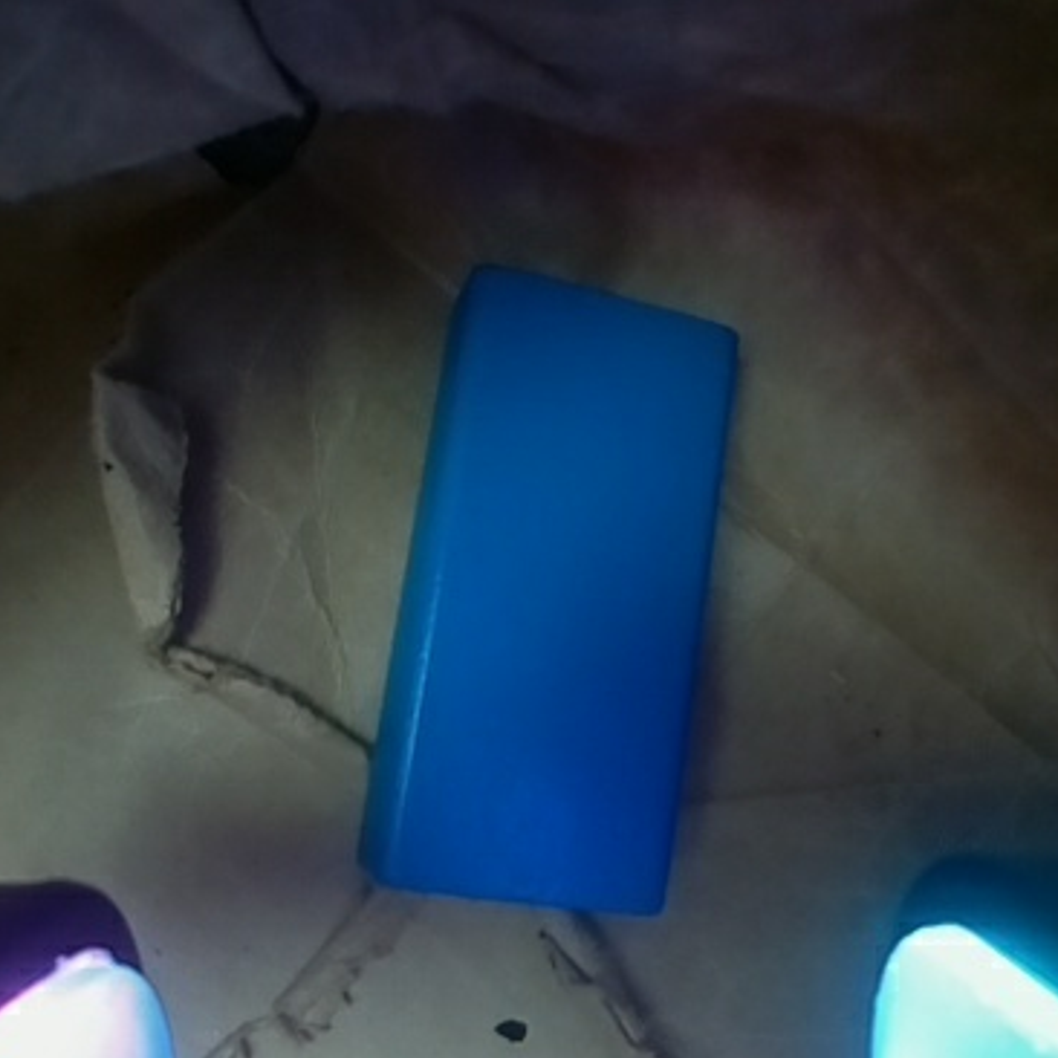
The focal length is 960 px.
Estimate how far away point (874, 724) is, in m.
0.111
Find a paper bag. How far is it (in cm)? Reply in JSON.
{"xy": [992, 252], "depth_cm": 11.5}
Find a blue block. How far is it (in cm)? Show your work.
Location: (553, 588)
Endpoints: (506, 904), (607, 296)
Size in pixels = sqrt((607 - 506)^2 + (904 - 296)^2) = 616 px
True size: about 6.1 cm
Distance from the camera = focal length * true size / size in pixels = 960 * 6.1 / 616 = 9.5 cm
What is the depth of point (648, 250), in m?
0.113
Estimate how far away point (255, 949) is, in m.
0.107
